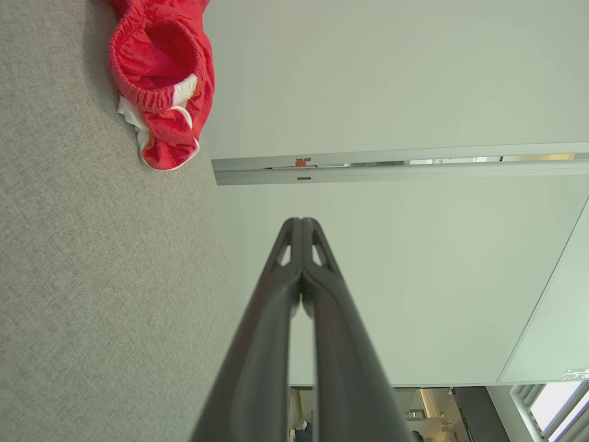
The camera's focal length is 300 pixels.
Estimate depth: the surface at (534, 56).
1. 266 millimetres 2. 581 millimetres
2.

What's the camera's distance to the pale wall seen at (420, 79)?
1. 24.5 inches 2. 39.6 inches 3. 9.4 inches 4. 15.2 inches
1.

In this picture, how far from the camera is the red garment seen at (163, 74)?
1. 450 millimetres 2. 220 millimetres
2.

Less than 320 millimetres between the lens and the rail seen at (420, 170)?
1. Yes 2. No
2.

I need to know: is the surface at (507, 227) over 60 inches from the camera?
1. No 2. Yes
1.

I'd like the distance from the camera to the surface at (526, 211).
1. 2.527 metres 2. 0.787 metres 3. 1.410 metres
2.

